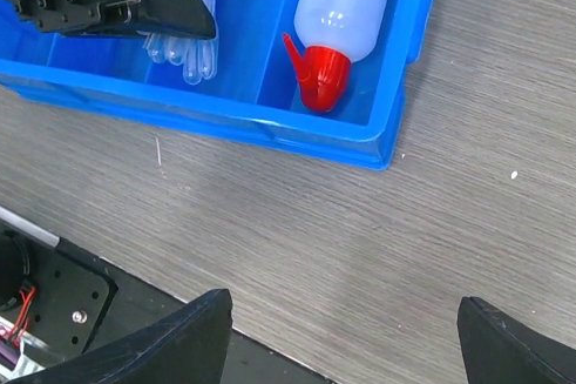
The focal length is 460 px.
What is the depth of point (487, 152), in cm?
32.9
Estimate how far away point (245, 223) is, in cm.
35.7
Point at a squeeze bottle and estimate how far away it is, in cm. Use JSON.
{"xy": [343, 5], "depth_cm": 29.6}
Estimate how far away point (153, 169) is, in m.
0.375
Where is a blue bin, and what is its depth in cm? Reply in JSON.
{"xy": [251, 105], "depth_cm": 27.1}
